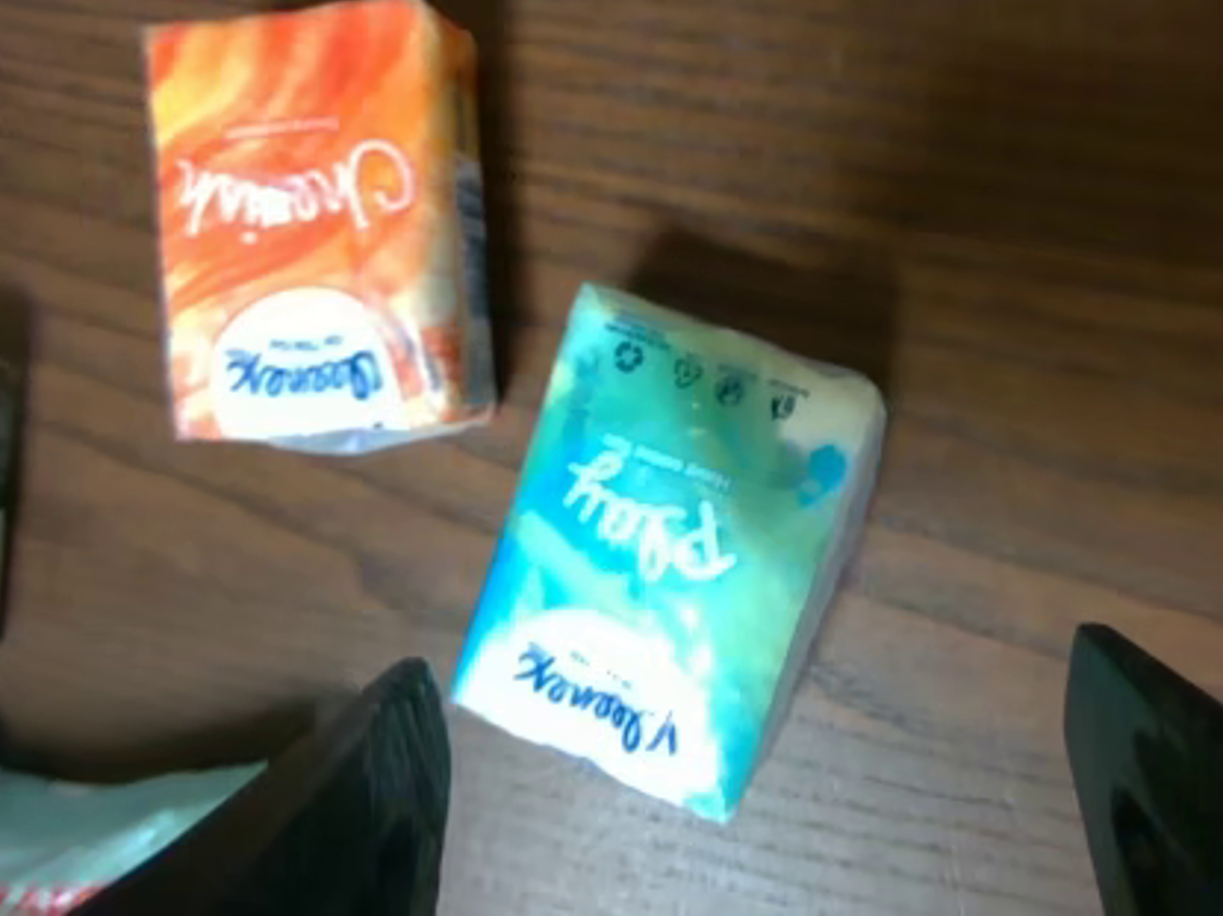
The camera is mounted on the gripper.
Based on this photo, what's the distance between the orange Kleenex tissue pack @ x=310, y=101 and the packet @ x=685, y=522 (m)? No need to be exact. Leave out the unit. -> 0.09
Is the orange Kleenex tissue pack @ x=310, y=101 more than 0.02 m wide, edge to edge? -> yes
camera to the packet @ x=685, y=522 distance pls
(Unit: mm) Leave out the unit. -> 146
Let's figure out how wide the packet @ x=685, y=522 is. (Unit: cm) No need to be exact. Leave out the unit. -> 5
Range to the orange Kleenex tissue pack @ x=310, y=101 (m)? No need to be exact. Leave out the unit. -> 0.16
